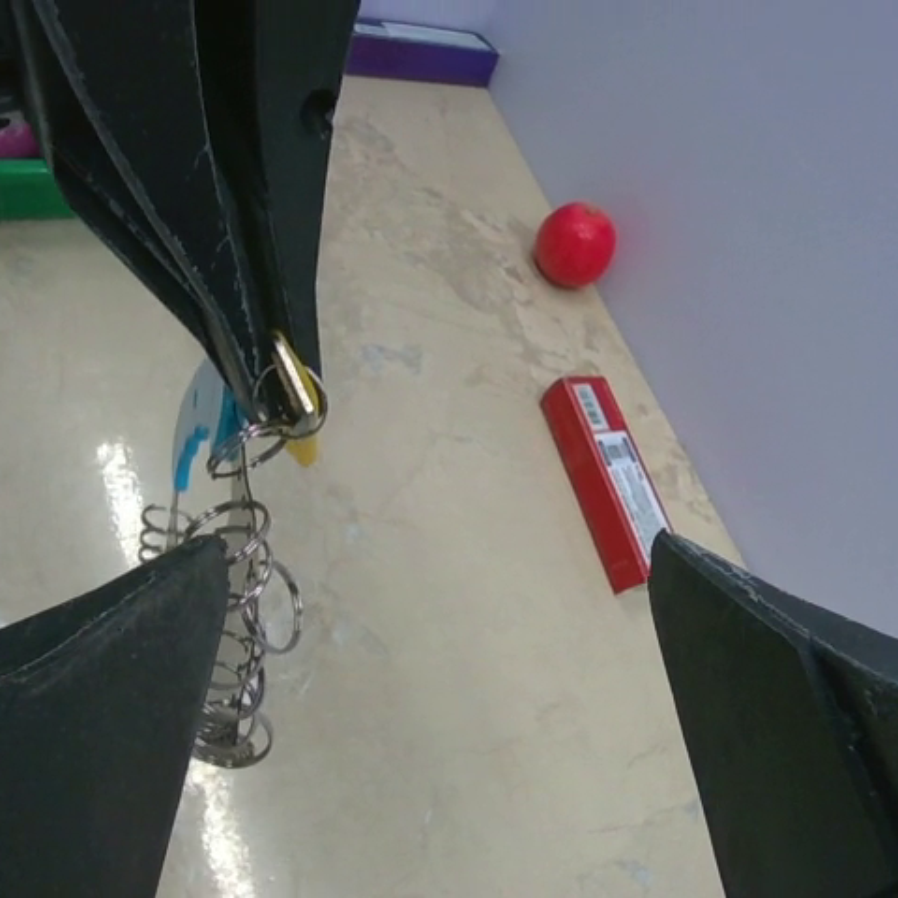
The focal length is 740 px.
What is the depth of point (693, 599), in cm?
12.4
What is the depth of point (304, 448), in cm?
18.4
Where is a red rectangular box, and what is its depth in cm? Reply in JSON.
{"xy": [608, 477], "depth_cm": 60.6}
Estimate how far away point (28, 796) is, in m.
0.08
